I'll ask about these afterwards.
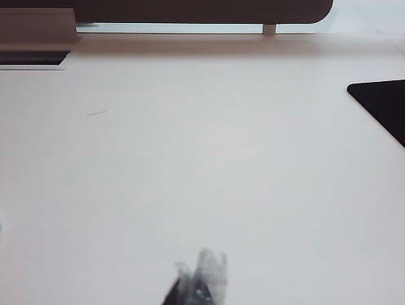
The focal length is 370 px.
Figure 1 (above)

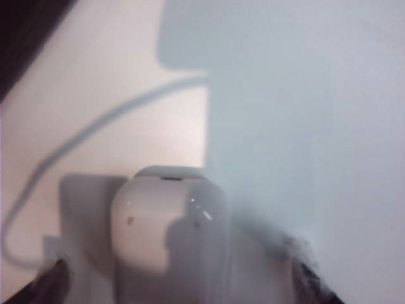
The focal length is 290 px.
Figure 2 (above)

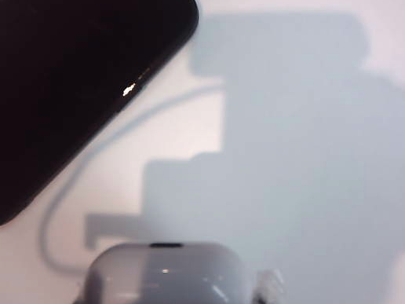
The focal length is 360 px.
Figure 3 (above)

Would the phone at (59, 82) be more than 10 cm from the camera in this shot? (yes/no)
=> Yes
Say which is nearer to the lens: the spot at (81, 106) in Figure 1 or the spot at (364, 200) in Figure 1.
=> Of the spot at (81, 106) in Figure 1 and the spot at (364, 200) in Figure 1, the camera is closer to the spot at (364, 200) in Figure 1.
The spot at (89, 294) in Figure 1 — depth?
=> The spot at (89, 294) in Figure 1 is at a depth of 24.5 cm.
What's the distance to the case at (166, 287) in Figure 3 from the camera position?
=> Relative to the camera, the case at (166, 287) in Figure 3 sits at a depth of 8.3 cm.
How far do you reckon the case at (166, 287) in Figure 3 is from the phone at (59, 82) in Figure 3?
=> The segment joining the case at (166, 287) in Figure 3 and the phone at (59, 82) in Figure 3 has a length of 13.5 cm.
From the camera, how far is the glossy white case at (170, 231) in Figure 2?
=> The glossy white case at (170, 231) in Figure 2 is at a depth of 9.7 cm.
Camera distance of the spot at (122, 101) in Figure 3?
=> From where the picture was taken, the spot at (122, 101) in Figure 3 is about 18.0 cm away.
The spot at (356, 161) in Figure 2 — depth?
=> The spot at (356, 161) in Figure 2 lies at roughly 10.3 cm from the camera.
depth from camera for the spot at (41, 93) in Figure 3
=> The z-distance from the camera to the spot at (41, 93) in Figure 3 is 18.3 cm.
